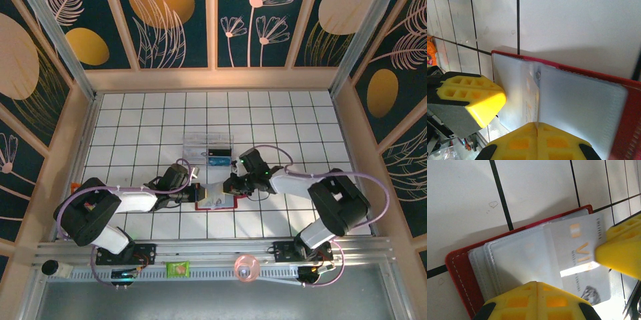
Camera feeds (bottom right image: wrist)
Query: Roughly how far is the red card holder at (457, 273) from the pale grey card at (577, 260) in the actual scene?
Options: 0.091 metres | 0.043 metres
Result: 0.091 metres
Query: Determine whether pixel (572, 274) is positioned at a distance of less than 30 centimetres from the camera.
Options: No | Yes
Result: Yes
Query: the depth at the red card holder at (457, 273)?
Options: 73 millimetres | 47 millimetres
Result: 73 millimetres
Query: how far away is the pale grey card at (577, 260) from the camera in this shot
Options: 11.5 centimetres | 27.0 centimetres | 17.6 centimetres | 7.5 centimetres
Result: 11.5 centimetres
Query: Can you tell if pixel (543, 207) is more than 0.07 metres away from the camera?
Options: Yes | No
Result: Yes
